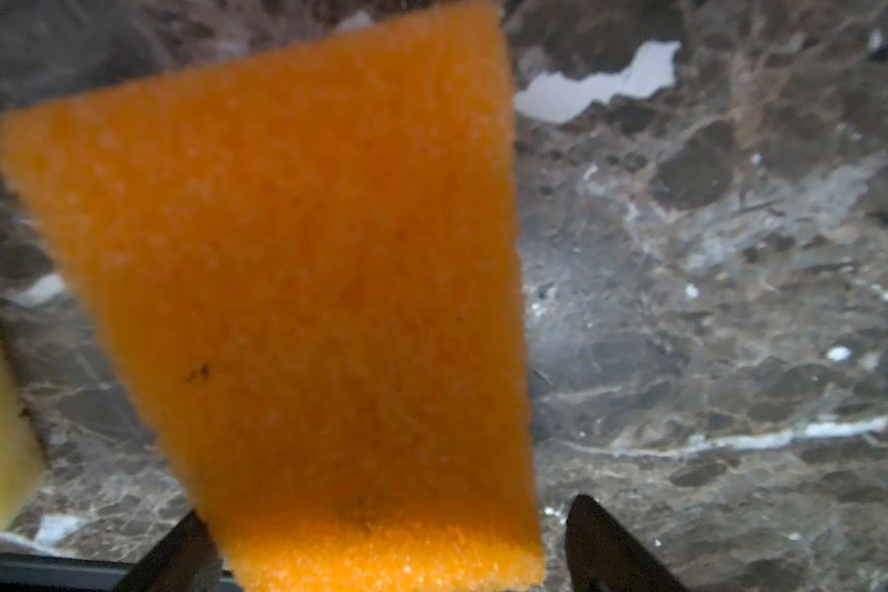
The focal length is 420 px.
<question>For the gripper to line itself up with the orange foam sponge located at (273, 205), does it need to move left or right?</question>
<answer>left</answer>
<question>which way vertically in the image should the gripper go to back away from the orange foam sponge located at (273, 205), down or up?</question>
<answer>down</answer>
